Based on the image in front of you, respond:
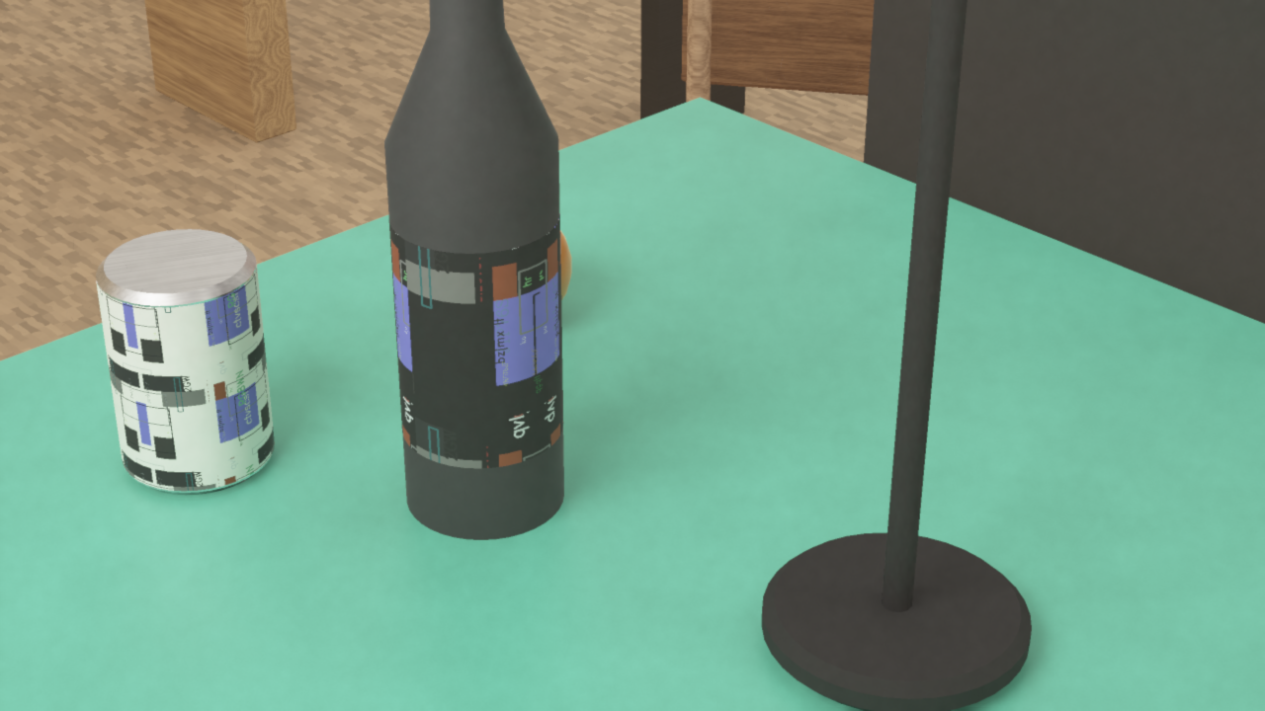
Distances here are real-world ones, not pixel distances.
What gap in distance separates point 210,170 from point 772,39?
4.767ft

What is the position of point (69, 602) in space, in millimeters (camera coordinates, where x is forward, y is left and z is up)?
(904, 250, -110)

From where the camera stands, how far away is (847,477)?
0.99 m

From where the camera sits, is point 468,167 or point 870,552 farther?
point 870,552

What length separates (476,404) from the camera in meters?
0.91

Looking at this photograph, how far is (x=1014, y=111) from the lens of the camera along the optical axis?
1461 millimetres

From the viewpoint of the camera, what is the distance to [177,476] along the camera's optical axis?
0.97 m

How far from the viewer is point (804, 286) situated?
116.6cm

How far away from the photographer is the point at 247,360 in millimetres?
959

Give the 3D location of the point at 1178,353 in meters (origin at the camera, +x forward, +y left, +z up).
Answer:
(1.101, -0.296, 0.001)

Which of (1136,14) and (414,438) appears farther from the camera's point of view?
(1136,14)

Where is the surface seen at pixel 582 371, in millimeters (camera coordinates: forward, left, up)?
(1082, 27, -9)

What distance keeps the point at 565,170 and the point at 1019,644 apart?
547 mm

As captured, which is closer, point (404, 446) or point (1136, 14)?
point (404, 446)

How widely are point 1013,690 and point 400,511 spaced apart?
0.30 metres

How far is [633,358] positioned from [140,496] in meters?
0.27

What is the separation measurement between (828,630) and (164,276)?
13.57 inches

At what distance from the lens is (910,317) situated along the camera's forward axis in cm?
80.5

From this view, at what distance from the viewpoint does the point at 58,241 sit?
10.676ft

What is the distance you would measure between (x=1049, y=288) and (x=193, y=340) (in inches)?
19.63

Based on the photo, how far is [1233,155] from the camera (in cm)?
133.9

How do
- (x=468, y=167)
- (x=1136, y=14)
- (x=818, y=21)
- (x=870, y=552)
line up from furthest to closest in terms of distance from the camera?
(x=818, y=21) > (x=1136, y=14) > (x=870, y=552) > (x=468, y=167)

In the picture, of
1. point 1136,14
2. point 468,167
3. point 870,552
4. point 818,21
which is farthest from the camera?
point 818,21
